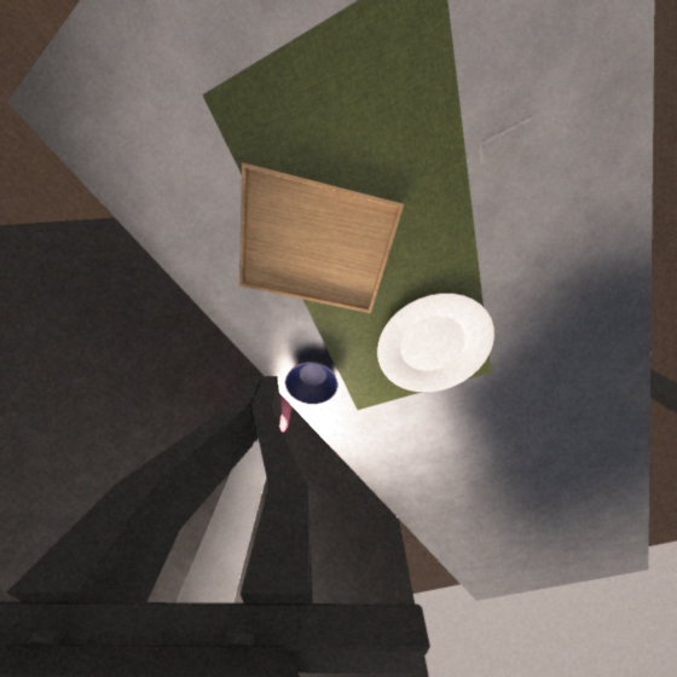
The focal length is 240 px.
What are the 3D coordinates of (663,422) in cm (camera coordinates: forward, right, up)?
(172.6, 229.8, -59.5)

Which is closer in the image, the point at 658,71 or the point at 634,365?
the point at 634,365

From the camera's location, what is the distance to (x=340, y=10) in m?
0.251

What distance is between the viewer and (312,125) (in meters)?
0.295

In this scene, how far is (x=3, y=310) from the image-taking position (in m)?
0.413

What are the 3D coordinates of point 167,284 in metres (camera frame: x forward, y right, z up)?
(0.755, -0.529, 0.167)

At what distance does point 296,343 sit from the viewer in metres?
0.445

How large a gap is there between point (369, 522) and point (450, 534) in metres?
0.492

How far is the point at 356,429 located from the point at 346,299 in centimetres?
31.4

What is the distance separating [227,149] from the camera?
1.008ft

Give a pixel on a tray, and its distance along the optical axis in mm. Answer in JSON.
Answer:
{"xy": [313, 238], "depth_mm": 354}

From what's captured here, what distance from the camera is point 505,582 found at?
0.977 m

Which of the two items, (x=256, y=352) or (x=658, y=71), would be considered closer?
(x=256, y=352)

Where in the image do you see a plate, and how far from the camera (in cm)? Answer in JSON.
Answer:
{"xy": [435, 342], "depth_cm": 43.7}

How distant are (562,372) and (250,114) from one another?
0.662 meters

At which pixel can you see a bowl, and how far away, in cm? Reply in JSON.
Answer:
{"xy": [311, 383], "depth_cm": 48.3}

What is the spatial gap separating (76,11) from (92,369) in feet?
1.677

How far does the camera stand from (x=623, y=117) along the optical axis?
29.1 centimetres

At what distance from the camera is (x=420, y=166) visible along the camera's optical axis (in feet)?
1.031

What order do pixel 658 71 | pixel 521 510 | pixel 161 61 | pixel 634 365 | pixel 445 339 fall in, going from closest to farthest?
pixel 161 61 < pixel 445 339 < pixel 634 365 < pixel 521 510 < pixel 658 71
